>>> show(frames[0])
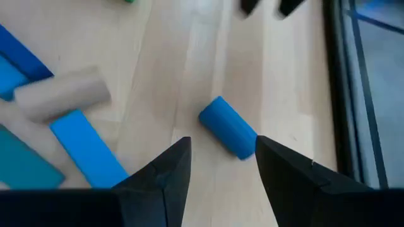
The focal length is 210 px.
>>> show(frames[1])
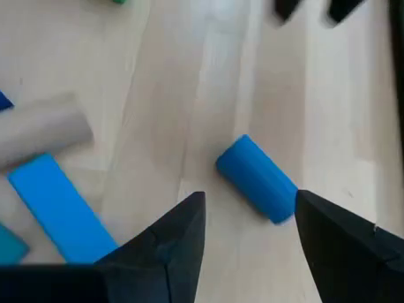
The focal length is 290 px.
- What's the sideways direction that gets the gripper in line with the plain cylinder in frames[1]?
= left
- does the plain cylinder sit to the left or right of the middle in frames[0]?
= left
